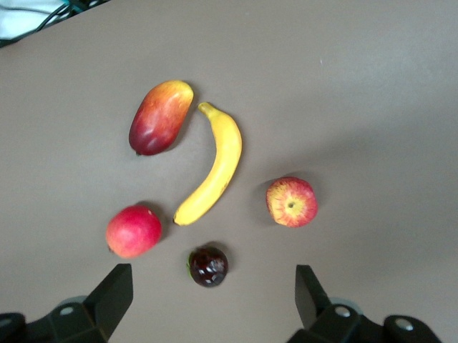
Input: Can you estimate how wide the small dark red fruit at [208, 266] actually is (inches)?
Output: Best guess: 2.3 inches.
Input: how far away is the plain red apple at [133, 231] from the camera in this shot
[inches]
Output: Depth: 15.7 inches.
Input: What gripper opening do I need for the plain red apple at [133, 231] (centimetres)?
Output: My estimate is 8.1 centimetres.
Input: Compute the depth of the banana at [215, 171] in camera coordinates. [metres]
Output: 0.401 metres from the camera.
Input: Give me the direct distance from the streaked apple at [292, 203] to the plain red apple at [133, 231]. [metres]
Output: Around 0.228 metres.
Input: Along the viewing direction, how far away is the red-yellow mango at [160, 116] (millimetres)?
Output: 377 millimetres, roughly.
